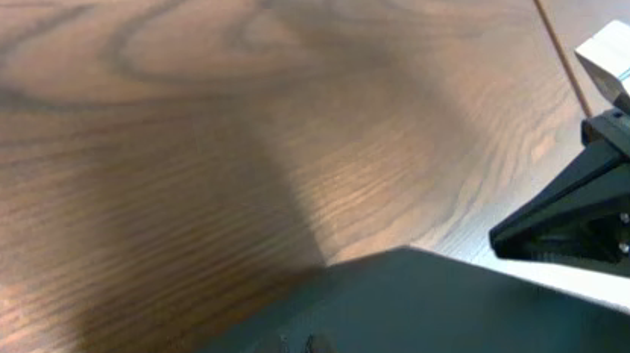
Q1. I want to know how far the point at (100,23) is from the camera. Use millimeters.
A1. around 329 millimeters

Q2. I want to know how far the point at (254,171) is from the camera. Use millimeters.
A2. around 378 millimeters

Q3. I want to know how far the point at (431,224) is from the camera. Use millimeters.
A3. around 507 millimeters

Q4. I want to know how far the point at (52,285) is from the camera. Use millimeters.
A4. around 264 millimeters

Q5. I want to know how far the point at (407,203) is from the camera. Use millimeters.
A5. around 491 millimeters

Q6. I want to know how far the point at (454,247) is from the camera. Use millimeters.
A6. around 522 millimeters

